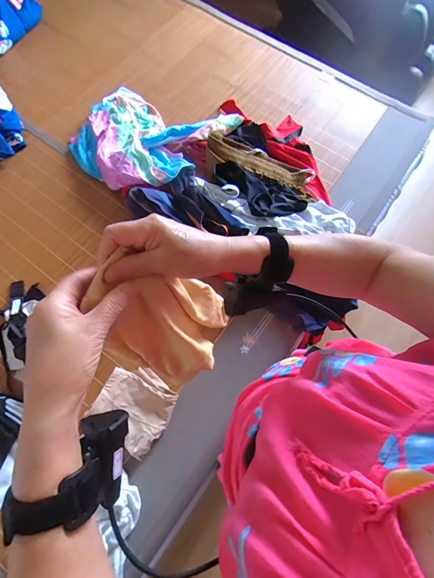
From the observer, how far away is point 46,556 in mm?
197

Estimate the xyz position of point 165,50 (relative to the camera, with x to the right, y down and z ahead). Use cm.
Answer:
(-24.0, -111.3, 140.7)

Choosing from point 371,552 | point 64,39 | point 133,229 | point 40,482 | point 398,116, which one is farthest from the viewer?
point 64,39

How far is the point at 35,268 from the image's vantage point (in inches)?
34.54

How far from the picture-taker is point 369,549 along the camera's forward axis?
0.171 m

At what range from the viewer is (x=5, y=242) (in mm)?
905

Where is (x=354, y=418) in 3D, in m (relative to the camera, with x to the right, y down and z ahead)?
(0.105, 0.099, 0.231)

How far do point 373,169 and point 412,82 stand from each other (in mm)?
1156

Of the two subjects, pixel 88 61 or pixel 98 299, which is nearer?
pixel 98 299

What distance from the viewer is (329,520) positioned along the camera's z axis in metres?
0.197

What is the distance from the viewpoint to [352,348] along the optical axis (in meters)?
0.410

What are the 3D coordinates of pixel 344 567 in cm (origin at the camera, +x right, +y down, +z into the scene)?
(7.3, 16.0, 17.3)

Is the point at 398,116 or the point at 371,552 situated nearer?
the point at 371,552

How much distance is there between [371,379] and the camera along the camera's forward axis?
9.51 inches

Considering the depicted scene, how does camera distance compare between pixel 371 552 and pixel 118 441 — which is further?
pixel 118 441

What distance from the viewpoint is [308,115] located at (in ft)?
3.621

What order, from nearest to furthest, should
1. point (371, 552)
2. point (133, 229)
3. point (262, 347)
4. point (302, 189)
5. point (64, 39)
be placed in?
point (371, 552), point (133, 229), point (262, 347), point (302, 189), point (64, 39)

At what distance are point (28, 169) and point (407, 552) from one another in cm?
123.1

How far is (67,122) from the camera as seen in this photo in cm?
111.7

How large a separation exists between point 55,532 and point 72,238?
842 millimetres

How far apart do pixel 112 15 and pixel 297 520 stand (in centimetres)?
186.4

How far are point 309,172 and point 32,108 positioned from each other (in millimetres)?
1048

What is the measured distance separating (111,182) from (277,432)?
888 mm
